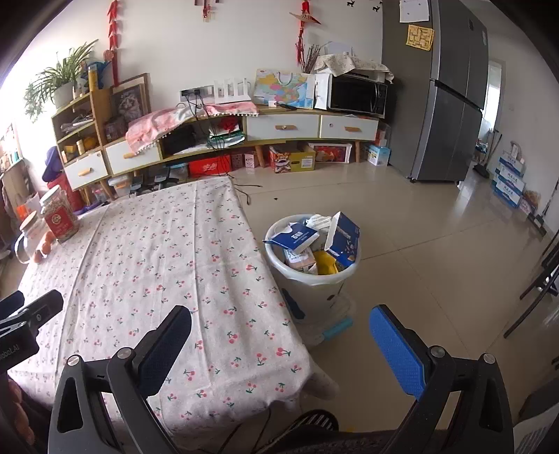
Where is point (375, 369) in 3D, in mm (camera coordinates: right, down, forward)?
(265, 348, 492)

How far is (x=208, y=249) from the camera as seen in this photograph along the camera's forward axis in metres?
0.37

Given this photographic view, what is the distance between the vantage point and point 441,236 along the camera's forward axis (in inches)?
35.57

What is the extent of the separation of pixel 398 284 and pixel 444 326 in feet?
0.81

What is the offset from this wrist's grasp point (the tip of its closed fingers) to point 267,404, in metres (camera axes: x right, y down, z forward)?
(-0.017, 0.145, 0.068)

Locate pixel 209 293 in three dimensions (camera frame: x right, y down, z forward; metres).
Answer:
(-0.107, 0.071, 0.303)

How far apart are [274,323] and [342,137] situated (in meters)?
1.42

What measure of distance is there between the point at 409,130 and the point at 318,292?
4.881 feet

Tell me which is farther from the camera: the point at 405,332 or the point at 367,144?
the point at 367,144

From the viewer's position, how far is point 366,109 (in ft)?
3.85

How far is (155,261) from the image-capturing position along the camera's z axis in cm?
35.2

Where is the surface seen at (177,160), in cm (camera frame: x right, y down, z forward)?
(-66.1, -54.6, 119.1)

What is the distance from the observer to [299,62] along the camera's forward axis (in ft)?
3.57

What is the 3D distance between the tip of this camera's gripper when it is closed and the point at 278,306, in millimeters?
174

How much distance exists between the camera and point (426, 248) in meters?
0.84

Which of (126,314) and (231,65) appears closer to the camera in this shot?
(126,314)

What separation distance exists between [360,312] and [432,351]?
2.033 ft

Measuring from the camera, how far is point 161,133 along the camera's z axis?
96.7 cm

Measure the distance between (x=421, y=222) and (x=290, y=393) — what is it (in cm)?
112.2

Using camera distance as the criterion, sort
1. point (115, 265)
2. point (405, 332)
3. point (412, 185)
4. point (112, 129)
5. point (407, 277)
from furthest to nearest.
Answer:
point (412, 185), point (112, 129), point (407, 277), point (115, 265), point (405, 332)

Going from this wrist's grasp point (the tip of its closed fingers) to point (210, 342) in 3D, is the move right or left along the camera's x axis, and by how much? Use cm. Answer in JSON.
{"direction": "left", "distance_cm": 9.1}

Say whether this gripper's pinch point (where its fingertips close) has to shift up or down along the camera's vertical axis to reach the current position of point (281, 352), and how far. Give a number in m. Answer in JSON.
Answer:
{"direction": "down", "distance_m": 0.096}

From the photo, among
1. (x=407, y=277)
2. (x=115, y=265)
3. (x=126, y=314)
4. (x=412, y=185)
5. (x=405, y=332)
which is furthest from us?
(x=412, y=185)

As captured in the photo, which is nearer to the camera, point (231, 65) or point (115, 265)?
point (115, 265)

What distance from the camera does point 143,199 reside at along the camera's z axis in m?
0.51

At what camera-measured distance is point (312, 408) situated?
1.398 ft

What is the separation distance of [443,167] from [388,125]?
563mm
